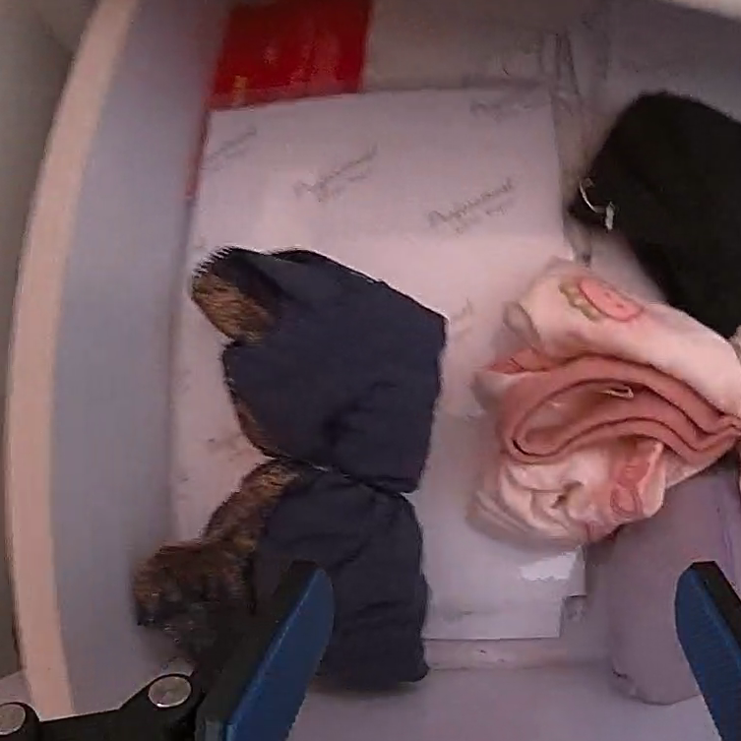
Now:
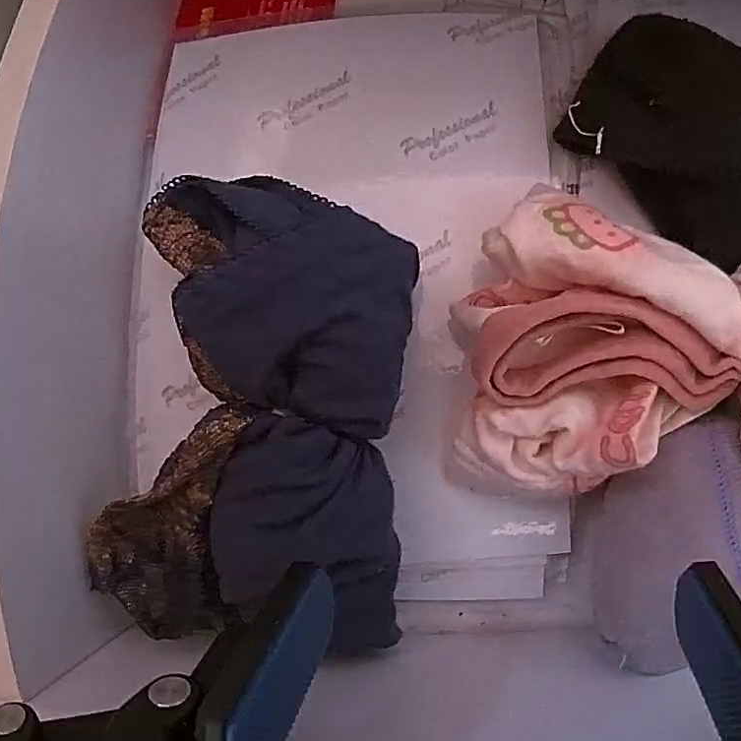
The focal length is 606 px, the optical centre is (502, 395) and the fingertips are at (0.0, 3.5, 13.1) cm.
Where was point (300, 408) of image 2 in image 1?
[340, 465]
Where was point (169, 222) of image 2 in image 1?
[216, 290]
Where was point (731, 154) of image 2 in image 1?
[730, 228]
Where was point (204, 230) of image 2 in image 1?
[249, 299]
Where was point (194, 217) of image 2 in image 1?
[239, 287]
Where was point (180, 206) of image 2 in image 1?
[226, 275]
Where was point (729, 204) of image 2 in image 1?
[728, 273]
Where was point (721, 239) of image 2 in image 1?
[721, 305]
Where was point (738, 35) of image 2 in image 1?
[737, 108]
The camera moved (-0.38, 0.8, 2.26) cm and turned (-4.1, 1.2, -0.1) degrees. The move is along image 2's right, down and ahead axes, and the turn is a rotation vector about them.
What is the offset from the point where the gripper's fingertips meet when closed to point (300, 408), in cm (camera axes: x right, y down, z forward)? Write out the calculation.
In image 1: (340, 465)
Lens distortion: too large to triangulate
Depth by eye ~ 15.4 cm
Right of the camera ~ -5.3 cm
Down from the camera ~ 0.3 cm
From the fingertips = (right, down, depth) - fingertips = (-5.3, 0.3, 15.4) - (0.0, 3.5, 13.1) = (-5.3, -3.2, 2.3) cm
Between the fingers? no
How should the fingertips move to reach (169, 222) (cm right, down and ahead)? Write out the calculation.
In image 1: (216, 290)
Lens distortion: too large to triangulate
Depth by eye ~ 15.6 cm
Right of the camera ~ -9.9 cm
Down from the camera ~ -5.2 cm
From the fingertips = (right, down, depth) - fingertips = (-9.9, -5.2, 15.6) - (0.0, 3.5, 13.1) = (-9.9, -8.7, 2.5) cm
Between the fingers? no
